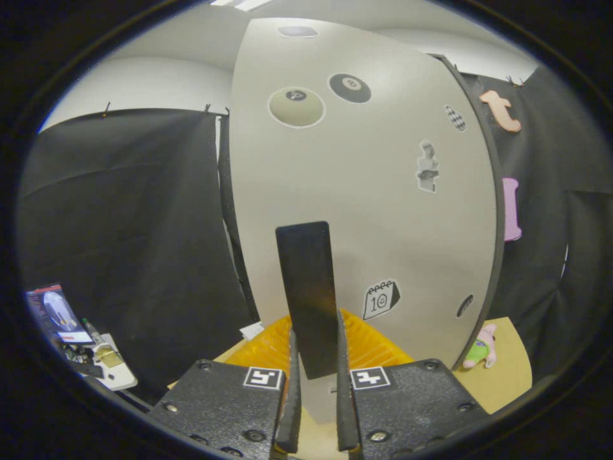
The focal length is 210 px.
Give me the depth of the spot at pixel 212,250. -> approximately 98.0 centimeters
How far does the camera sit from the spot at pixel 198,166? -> approximately 93.1 centimeters
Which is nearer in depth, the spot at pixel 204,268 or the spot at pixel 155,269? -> the spot at pixel 155,269
